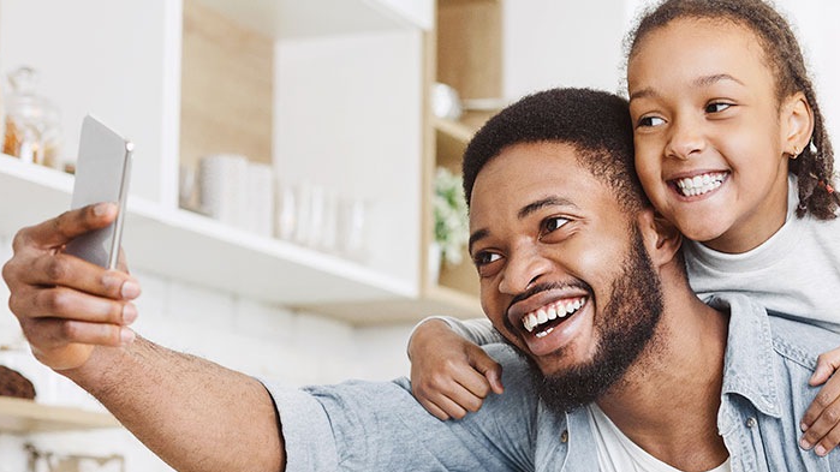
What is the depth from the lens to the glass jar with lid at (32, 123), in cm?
203.1
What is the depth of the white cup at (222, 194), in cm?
251.0
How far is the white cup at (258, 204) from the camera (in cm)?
261.1
